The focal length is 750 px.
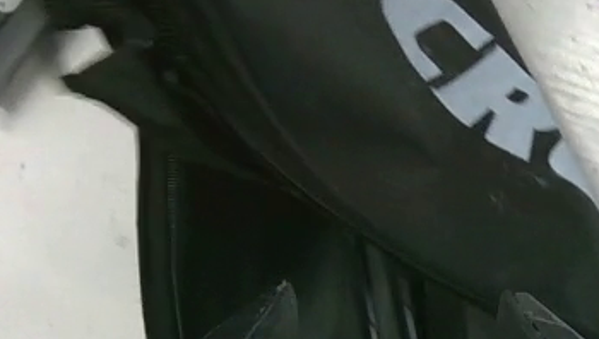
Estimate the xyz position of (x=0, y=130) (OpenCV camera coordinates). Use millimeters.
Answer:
(-175, -22, 473)

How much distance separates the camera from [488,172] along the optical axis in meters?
0.266

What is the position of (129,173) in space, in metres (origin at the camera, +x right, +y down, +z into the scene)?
(-0.091, 0.003, 0.424)

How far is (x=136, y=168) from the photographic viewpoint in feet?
1.385

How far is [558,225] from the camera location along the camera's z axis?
274 mm

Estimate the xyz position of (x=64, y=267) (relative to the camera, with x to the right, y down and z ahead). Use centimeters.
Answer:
(-13.3, 5.7, 44.7)

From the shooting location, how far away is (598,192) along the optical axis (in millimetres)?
297

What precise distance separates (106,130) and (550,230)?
0.260m

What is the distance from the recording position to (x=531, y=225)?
0.268 meters

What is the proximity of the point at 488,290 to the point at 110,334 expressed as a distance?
0.250 metres

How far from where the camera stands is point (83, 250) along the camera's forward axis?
0.440m

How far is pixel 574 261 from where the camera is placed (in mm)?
272

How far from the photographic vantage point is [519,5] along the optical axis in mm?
316

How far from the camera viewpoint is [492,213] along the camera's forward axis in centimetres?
26.2
